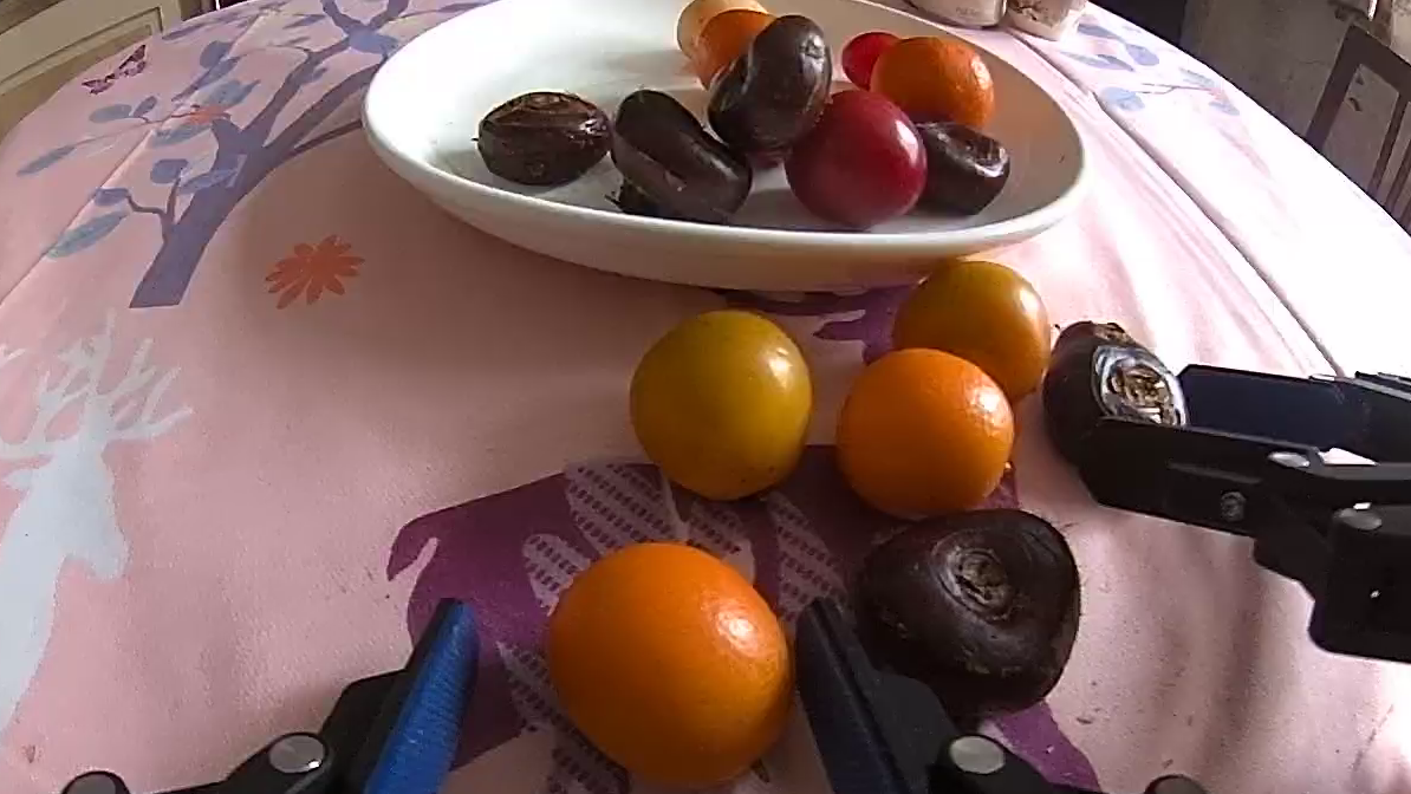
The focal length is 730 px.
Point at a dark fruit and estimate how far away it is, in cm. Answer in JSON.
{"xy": [970, 610], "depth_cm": 11.3}
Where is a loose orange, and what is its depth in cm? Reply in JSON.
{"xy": [669, 663], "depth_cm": 10.1}
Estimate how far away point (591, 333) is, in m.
0.186
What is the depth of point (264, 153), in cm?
26.5
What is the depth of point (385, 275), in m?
0.203
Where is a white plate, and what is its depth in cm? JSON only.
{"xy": [527, 212], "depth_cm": 15.8}
